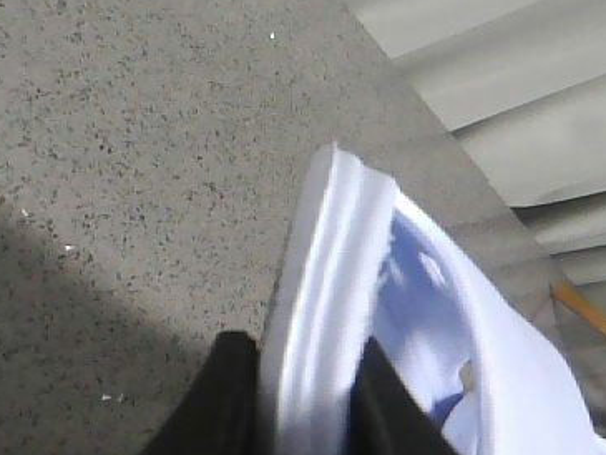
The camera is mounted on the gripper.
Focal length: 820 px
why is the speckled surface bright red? it's not red, it's grey
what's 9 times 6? 54
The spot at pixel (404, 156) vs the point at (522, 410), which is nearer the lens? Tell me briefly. It looks like the point at (522, 410) is nearer.
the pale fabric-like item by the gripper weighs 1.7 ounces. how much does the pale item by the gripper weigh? 1.7 ounces
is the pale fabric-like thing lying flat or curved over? it's curved over into a loop-like shape.
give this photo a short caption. a pale, fabric-like item at the dark gripper tips above a speckled grey surface.
